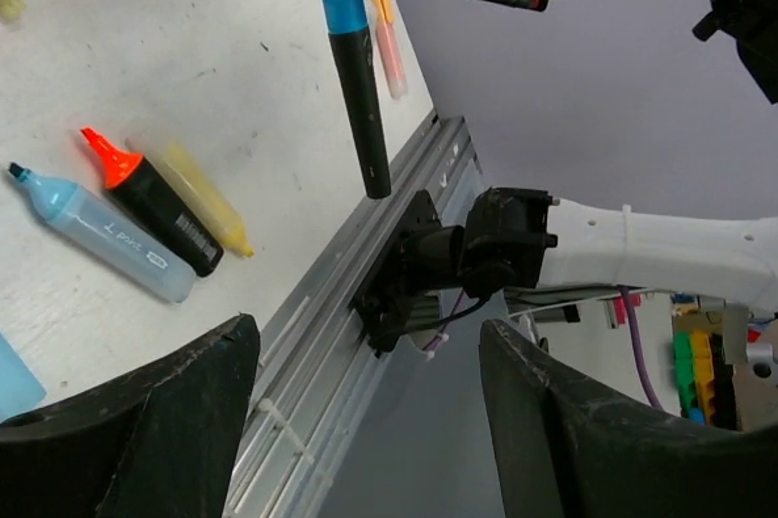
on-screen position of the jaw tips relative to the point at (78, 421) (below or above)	above
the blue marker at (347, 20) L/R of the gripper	left
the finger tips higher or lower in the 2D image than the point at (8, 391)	higher
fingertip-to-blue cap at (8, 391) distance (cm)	15.5
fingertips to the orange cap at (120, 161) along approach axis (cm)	12.4
